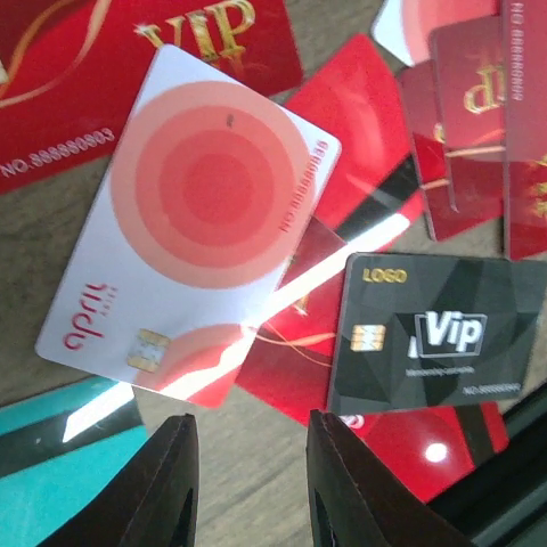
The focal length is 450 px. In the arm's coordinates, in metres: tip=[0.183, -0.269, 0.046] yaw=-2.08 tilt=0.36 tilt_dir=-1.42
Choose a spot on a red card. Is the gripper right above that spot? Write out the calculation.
Red card: at (34, 80)
Where the gripper would land: (216, 370)
Offset right in the image ≈ -0.041 m
Offset up in the image ≈ 0.077 m
Image right, in the arm's axes = (cos(yaw), sin(yaw)) = (cos(-2.08), sin(-2.08)) = (-0.487, -0.873)
Image up, in the arm's axes = (-sin(yaw), cos(yaw)) = (0.873, -0.487)
Move = offset right × image right + offset up × image up = -0.041 × (-0.487, -0.873) + 0.077 × (0.873, -0.487) = (0.087, -0.002) m
New position = tip + move = (0.183, -0.269) + (0.087, -0.002) = (0.270, -0.271) m
Distance to move = √(0.087² + (-0.002)²) = 0.087 m
Lined up (within 0.02 m)? 0.087 ≥ 0.02, so no
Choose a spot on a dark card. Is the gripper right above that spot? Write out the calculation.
Dark card: at (437, 331)
Where the gripper would land: (216, 370)
Offset right in the image ≈ 0.076 m
Offset up in the image ≈ 0.003 m
Image right, in the arm's axes = (cos(yaw), sin(yaw)) = (cos(-2.08), sin(-2.08)) = (-0.487, -0.873)
Image up, in the arm's axes = (-sin(yaw), cos(yaw)) = (0.873, -0.487)
Move = offset right × image right + offset up × image up = 0.076 × (-0.487, -0.873) + 0.003 × (0.873, -0.487) = (-0.034, -0.068) m
New position = tip + move = (0.183, -0.269) + (-0.034, -0.068) = (0.149, -0.337) m
Distance to move = √((-0.034)² + (-0.068)²) = 0.076 m
Lined up (within 0.02 m)? 0.076 ≥ 0.02, so no
